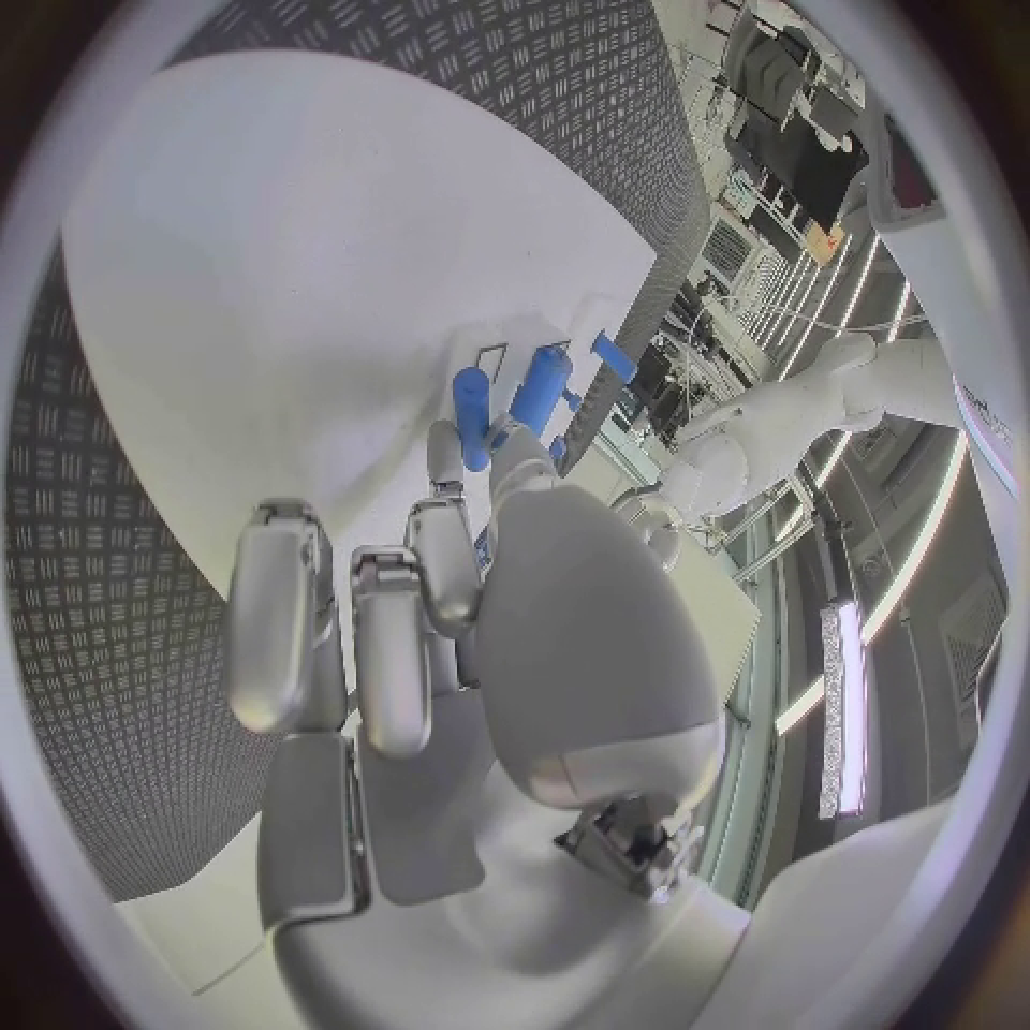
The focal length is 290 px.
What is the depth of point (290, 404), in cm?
7.0
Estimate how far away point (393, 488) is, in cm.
14.0
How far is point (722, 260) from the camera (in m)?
1.405
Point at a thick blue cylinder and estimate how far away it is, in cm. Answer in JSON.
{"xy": [535, 402], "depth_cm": 15.3}
